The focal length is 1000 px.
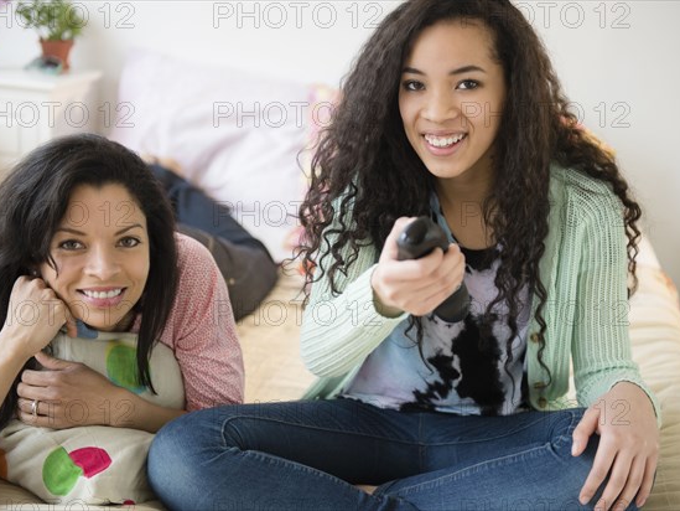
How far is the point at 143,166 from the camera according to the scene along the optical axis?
4.71 feet

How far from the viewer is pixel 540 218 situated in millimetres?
1438

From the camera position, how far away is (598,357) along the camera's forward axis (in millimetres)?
1436

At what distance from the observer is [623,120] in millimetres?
2590

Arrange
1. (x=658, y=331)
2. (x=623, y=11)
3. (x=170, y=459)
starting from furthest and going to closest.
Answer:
1. (x=623, y=11)
2. (x=658, y=331)
3. (x=170, y=459)

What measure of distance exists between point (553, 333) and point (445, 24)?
0.46 metres

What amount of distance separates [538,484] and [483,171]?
48 cm

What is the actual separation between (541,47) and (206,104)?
1282 mm

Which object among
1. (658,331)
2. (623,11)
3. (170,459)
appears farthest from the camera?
(623,11)

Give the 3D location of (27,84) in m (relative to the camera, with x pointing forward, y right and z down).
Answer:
(2.55, -0.80, -0.44)

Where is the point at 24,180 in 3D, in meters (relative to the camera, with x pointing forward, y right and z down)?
(1.36, -0.43, -0.10)

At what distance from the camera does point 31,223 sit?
4.42 ft

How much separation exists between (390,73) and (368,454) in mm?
543

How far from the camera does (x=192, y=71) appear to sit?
2.64 metres

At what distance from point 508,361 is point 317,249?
331 mm

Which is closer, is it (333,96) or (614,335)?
(614,335)

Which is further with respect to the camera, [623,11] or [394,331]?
[623,11]

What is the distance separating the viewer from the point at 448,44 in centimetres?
138

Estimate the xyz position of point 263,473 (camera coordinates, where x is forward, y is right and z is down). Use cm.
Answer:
(131, -10, 29)

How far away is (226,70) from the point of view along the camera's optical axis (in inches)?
105

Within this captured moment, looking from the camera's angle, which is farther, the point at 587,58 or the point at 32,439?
the point at 587,58

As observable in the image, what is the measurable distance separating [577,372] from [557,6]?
133cm

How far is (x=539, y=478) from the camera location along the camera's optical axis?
1.29 m
